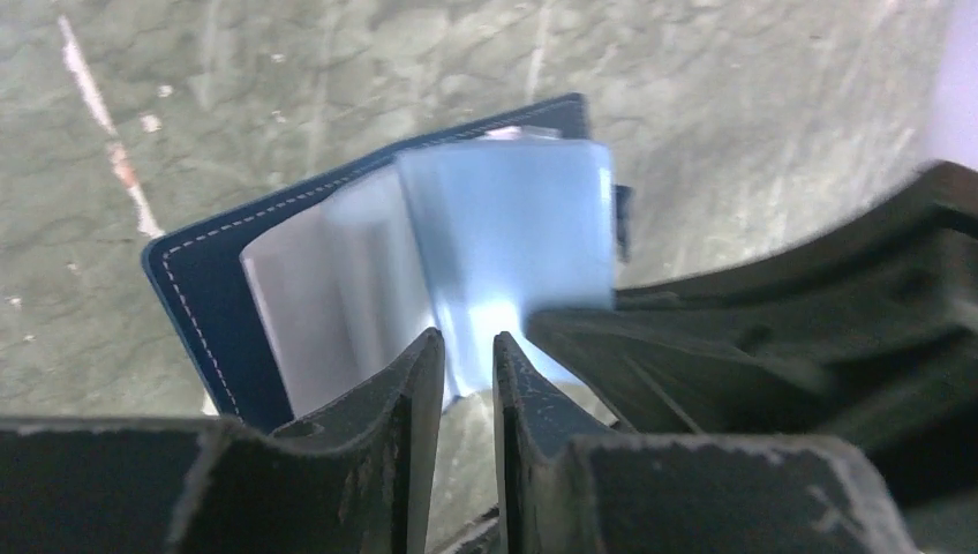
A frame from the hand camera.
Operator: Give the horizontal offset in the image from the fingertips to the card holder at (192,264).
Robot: left by 7 cm
